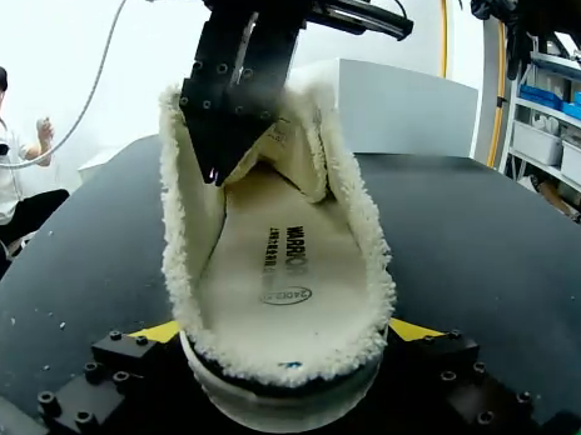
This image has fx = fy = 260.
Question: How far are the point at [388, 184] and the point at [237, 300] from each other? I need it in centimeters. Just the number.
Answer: 23.3

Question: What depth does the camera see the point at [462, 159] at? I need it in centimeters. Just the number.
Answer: 40.2

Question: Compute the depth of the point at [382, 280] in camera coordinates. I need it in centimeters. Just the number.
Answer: 7.7

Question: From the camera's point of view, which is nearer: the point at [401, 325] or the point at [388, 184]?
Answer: point at [401, 325]

